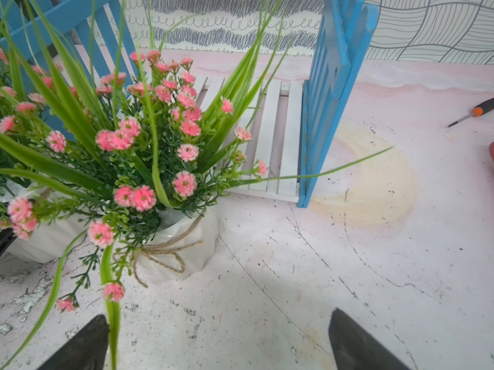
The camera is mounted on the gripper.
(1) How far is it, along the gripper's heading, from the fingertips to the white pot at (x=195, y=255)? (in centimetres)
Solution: Roughly 9.2 cm ahead of the tips.
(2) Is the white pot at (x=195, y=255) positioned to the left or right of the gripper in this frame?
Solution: I'm going with left.
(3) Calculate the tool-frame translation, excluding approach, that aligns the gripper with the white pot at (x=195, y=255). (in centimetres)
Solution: Move the gripper 1.9 cm left and 4.2 cm down.
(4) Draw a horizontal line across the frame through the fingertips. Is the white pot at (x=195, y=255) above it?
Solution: Yes.
